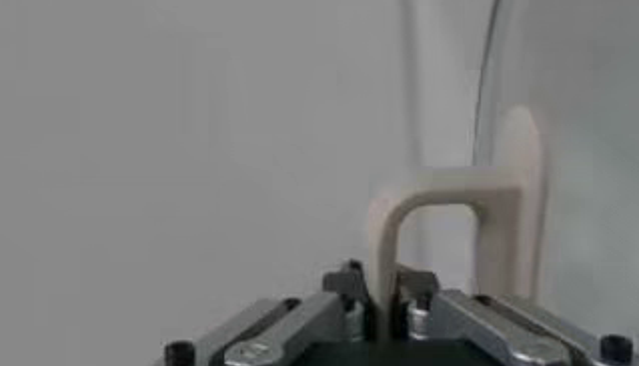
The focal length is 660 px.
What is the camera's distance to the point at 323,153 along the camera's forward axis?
0.563m

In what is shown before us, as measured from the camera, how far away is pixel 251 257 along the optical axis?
585mm

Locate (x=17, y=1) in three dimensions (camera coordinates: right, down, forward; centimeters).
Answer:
(-23.2, -14.0, 50.2)

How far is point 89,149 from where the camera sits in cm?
54.1

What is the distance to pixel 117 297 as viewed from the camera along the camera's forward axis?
57.8 cm

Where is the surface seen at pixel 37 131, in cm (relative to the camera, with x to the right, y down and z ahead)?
(-22.5, -4.2, 53.1)

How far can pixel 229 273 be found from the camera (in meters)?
0.586

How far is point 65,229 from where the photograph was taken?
21.87 inches

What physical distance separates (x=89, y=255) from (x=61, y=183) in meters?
0.066

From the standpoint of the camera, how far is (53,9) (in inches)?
19.98

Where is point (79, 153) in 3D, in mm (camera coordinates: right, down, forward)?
(-194, -25, 540)

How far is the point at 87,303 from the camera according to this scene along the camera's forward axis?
575 millimetres

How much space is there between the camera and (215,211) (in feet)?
1.870
